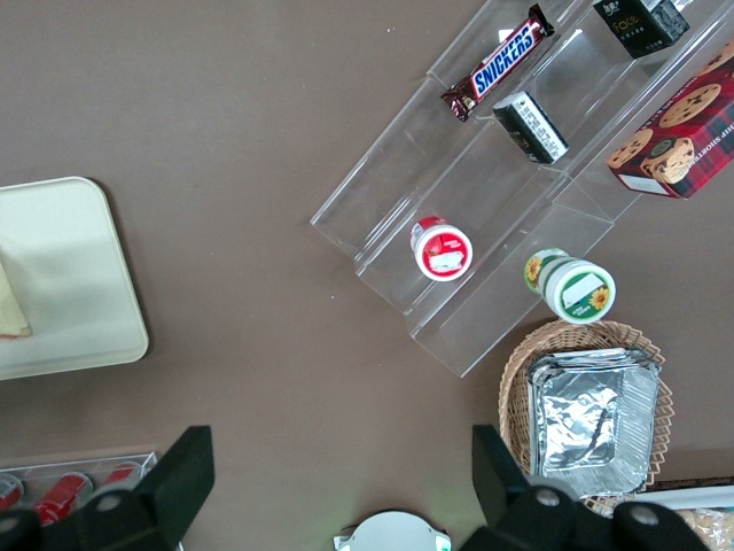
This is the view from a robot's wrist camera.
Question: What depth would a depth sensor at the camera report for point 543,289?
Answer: 42.3 centimetres

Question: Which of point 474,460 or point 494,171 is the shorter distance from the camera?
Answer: point 474,460

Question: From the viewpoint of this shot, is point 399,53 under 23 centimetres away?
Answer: no

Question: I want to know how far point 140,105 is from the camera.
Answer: 55.2 centimetres

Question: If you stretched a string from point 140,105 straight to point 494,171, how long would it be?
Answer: 44.5 centimetres

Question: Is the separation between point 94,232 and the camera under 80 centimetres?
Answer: yes

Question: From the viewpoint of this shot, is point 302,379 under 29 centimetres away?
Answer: no

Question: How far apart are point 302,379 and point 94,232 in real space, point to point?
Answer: 33.7 centimetres

